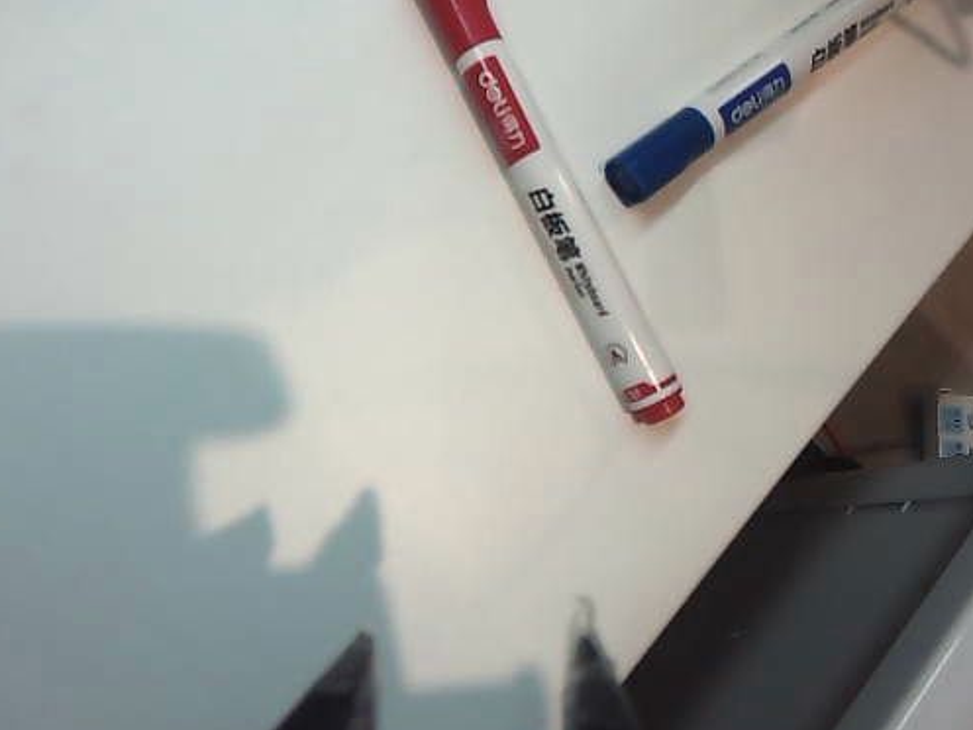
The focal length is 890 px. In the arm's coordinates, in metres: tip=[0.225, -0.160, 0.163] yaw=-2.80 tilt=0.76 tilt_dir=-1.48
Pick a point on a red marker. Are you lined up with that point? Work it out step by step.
Red marker: pixel (544, 179)
Where the gripper would land if it went straight down: (392, 578)
Error right in the image ≈ 0.033 m
Error up in the image ≈ 0.104 m
Image right, in the arm's axes = (cos(yaw), sin(yaw)) = (cos(-2.80), sin(-2.80)) = (-0.942, -0.335)
Image up, in the arm's axes = (-sin(yaw), cos(yaw)) = (0.335, -0.942)
Move = error right × image right + error up × image up = 0.033 × (-0.942, -0.335) + 0.104 × (0.335, -0.942) = (0.004, -0.109) m
Target = tip + move = (0.225, -0.160) + (0.004, -0.109) = (0.229, -0.269) m
Distance to move = √(0.004² + (-0.109)²) = 0.109 m
Lined up (within 0.02 m)? 0.109 ≥ 0.02, so no
